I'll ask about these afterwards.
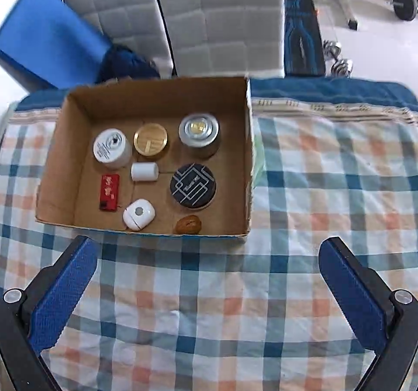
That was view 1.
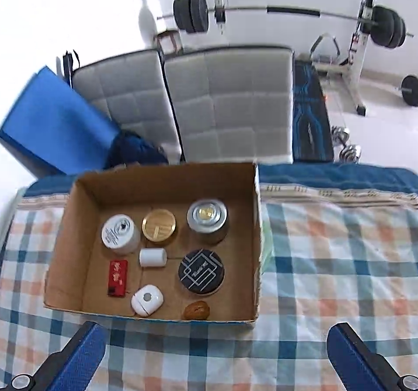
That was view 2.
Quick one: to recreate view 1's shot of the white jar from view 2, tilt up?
no

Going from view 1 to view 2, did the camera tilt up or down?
up

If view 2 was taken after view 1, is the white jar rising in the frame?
no

